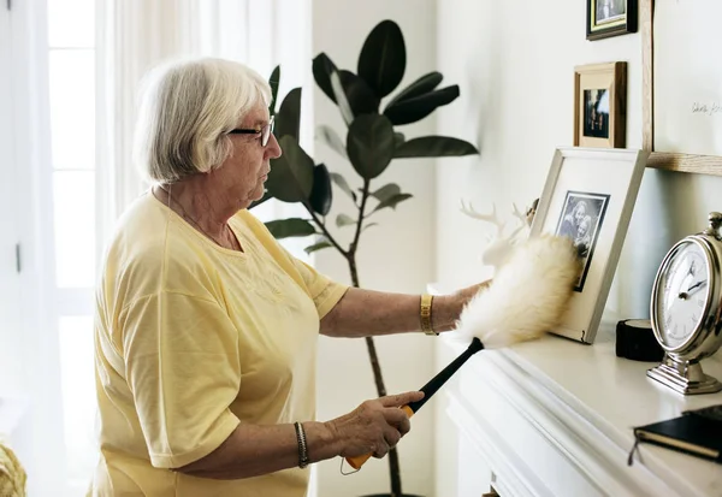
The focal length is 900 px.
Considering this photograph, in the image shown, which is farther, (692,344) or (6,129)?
(6,129)

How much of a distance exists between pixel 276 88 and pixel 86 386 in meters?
1.39

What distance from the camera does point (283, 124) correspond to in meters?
2.51

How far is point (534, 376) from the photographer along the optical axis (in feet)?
4.29

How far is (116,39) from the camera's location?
2910 mm

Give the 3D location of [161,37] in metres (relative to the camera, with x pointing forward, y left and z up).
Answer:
(2.94, 0.65, 0.69)

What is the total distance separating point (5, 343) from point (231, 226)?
1.79 meters

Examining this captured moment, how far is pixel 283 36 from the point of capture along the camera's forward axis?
3010mm

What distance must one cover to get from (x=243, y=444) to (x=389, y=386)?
1.80m

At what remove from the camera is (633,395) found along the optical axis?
1152mm

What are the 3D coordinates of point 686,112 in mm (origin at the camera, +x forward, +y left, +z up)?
(1309, -472, 197)

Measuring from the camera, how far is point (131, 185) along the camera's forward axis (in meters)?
2.97

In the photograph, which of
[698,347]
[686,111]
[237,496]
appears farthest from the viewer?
[237,496]

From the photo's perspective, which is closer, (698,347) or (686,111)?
(698,347)

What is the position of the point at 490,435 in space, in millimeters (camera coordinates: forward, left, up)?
(1708, -245, -353)

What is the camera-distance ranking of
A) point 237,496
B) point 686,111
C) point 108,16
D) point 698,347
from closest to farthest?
point 698,347 → point 686,111 → point 237,496 → point 108,16

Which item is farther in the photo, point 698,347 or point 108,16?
point 108,16

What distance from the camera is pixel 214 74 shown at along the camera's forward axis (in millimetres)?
1518

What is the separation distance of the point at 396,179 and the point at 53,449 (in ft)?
5.08

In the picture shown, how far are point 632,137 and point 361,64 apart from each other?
120cm

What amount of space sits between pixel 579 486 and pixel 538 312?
0.29m

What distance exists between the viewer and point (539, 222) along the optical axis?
1602 millimetres

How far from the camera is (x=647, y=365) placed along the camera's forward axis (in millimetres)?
1286
